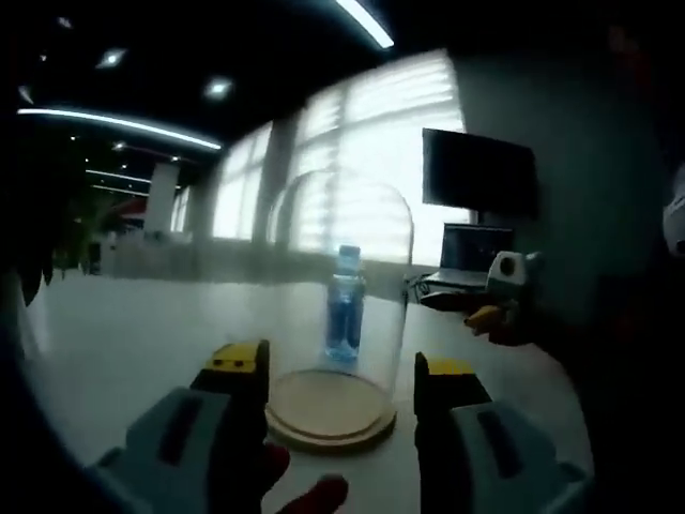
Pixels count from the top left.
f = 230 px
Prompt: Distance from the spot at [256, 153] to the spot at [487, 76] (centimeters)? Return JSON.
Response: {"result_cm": 326.6}

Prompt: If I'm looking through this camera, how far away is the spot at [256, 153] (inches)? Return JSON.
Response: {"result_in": 124.9}

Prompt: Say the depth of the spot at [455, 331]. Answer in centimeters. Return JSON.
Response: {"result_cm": 58.2}

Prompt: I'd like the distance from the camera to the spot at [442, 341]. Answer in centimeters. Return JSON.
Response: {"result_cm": 50.5}

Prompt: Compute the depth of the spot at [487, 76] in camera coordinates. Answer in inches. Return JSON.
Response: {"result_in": 43.3}

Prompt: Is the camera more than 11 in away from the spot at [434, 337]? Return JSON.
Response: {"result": true}

